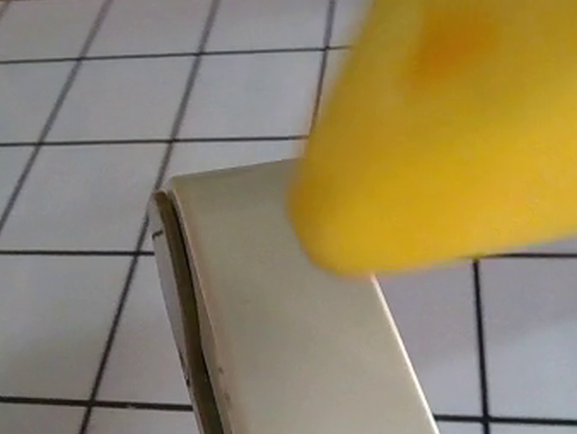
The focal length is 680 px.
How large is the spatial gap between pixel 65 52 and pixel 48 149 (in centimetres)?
12.0

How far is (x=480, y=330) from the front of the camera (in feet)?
1.132

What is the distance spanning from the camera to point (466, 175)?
0.157ft

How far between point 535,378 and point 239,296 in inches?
11.02

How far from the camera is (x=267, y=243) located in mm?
88

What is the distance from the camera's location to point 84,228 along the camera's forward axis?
1.421 feet

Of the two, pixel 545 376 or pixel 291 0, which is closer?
pixel 545 376

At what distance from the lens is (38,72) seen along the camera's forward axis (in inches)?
21.90

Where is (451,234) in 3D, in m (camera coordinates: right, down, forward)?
(0.013, 0.001, 0.053)

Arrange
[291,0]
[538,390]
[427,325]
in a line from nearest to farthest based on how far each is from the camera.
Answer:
[538,390]
[427,325]
[291,0]

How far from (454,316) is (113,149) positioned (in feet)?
0.869

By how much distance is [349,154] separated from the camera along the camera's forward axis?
4.6cm

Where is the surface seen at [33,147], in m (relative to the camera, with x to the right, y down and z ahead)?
(-0.183, -0.049, 0.493)

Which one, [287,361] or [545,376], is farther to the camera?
[545,376]

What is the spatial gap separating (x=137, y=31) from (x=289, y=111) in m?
0.176

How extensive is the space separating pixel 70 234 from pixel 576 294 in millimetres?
302

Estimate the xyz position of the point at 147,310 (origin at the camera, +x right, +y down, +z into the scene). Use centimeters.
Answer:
(-8.0, 5.3, 38.2)

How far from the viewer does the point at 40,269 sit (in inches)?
16.32

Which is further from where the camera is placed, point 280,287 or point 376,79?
point 280,287

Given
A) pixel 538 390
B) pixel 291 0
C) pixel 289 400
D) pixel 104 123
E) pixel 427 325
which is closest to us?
pixel 289 400

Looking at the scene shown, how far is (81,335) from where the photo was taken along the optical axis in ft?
1.235

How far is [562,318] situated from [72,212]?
304mm

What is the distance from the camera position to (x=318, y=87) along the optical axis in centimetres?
49.5
